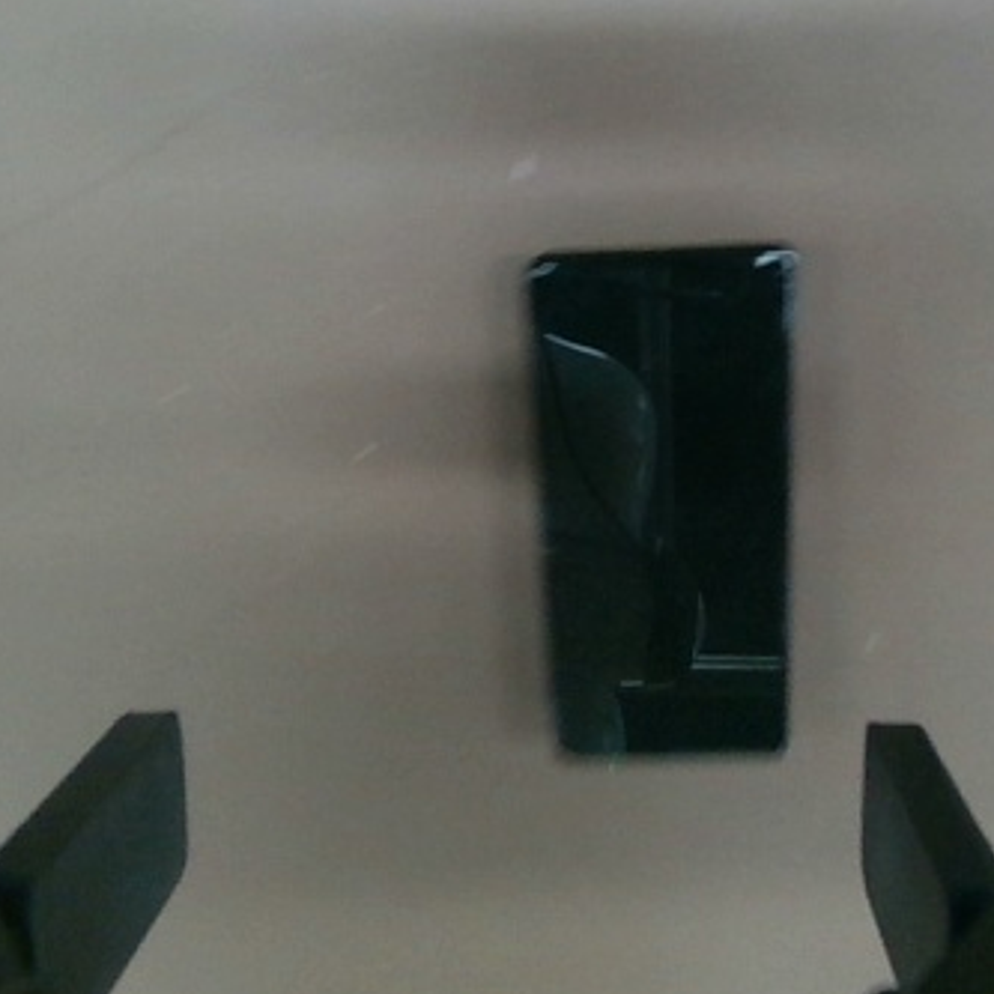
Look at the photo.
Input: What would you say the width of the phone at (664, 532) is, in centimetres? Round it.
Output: I'd put it at 7 cm.
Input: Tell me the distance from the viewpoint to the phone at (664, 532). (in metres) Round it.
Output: Close to 0.32 m.
